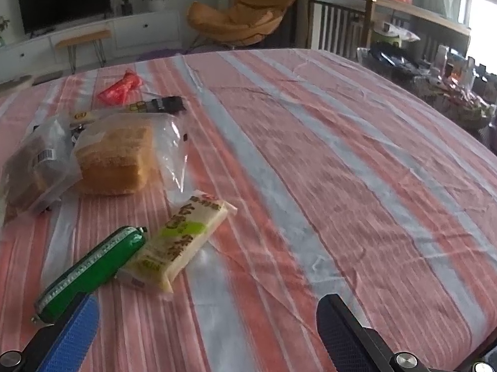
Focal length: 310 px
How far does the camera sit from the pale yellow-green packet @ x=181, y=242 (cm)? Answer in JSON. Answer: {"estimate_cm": 21.4}
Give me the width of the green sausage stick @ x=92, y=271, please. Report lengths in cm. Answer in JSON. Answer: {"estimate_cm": 2.2}
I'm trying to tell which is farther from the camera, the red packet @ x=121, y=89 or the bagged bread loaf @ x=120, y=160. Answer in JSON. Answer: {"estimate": "red packet"}
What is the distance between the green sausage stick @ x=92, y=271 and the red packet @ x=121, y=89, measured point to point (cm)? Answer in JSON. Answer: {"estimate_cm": 33.0}
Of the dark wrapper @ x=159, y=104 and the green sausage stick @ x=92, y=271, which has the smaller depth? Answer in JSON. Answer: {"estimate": "green sausage stick"}
